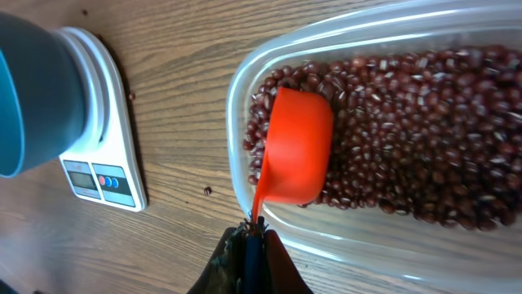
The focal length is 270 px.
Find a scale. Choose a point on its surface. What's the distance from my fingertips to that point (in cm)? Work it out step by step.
Where the fingertips would meet: at (258, 243), depth ~ 9.5 cm
Scale: at (99, 159), depth ~ 32.2 cm
Forward = object depth - fingertip depth = 32.2 - 9.5 = 22.7 cm
Right of the fingertips ~ -19.5 cm
Down from the fingertips ~ -1.8 cm
Straight-line distance = sqrt(forward**2 + right**2 + down**2) = sqrt(22.7**2 + (-19.5)**2 + (-1.8)**2) = 30.0 cm
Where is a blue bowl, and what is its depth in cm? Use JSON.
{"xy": [42, 100], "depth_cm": 22.9}
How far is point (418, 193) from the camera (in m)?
0.15
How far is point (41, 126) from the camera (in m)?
0.23
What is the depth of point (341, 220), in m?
0.21
